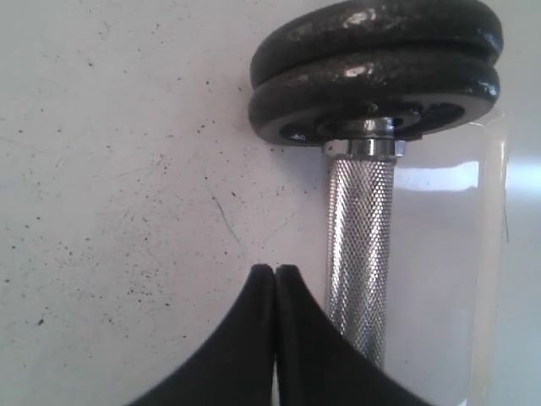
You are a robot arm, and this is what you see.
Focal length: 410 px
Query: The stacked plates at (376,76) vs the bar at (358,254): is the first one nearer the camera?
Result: Yes
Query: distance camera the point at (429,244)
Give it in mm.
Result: 305 mm
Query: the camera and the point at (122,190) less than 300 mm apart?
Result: Yes
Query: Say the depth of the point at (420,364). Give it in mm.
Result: 304 mm
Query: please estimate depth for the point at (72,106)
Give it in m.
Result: 0.143 m
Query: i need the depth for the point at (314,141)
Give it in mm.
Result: 182 mm
